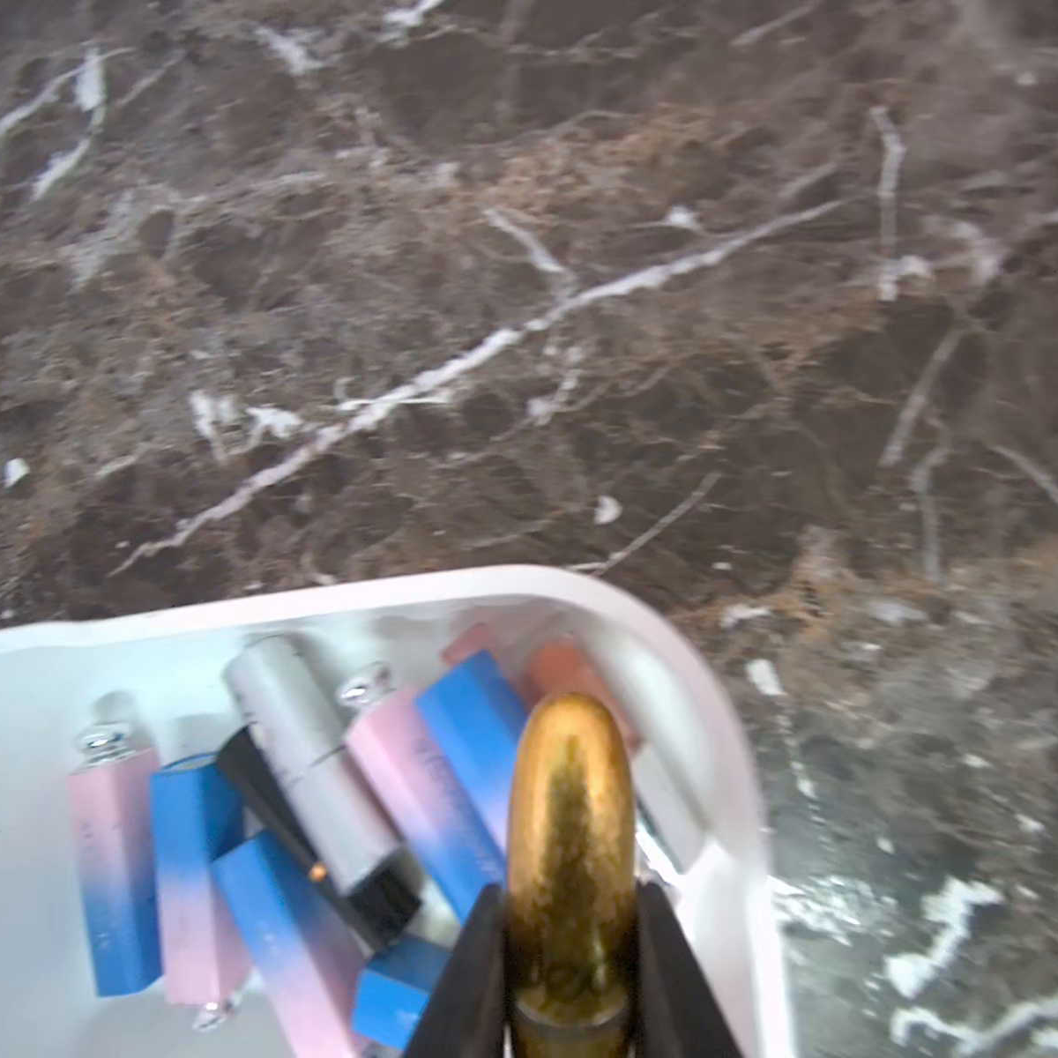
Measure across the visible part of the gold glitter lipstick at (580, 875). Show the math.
Actual size ≈ 1.6 cm
Edges: (507, 875), (634, 875)
Size in the image = 634 - 507 = 127 px
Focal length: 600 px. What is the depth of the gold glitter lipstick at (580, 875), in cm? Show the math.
Depth = focal length × actual size / size in the image = 600 × 1.6 / 127 = 7.6 cm
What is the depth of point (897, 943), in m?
0.175
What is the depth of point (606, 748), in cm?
7.8
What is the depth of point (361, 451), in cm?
20.6
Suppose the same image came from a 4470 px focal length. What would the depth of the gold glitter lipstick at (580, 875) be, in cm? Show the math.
Depth = focal length × actual size / size in the image = 4470 × 1.6 / 127 = 56.3 cm
